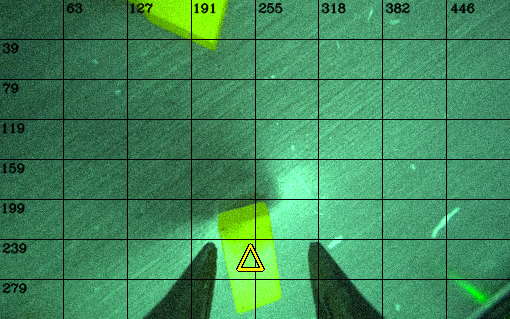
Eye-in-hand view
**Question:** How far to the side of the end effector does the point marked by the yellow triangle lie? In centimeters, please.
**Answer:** 0.6cm left.

